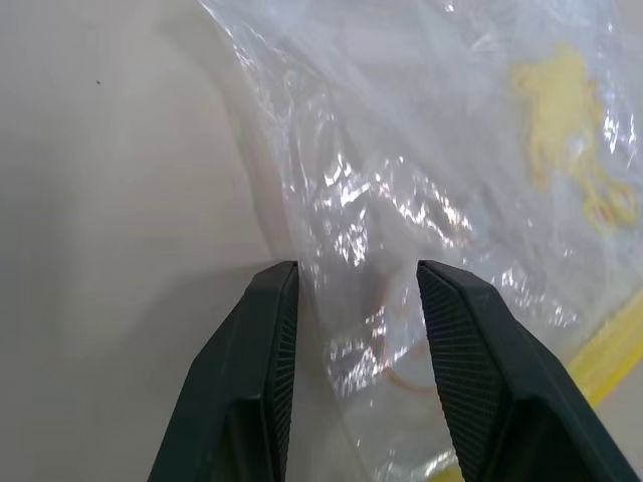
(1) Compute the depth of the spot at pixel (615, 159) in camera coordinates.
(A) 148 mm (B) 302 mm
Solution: A
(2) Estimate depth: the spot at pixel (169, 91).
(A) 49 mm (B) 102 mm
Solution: B
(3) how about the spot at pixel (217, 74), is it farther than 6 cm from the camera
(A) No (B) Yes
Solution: B
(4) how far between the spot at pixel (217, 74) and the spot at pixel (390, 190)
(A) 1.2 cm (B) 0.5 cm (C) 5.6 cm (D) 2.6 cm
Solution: C
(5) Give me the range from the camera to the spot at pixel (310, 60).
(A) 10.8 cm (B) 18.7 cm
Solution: A
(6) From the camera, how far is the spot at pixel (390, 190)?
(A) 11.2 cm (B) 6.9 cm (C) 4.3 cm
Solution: A
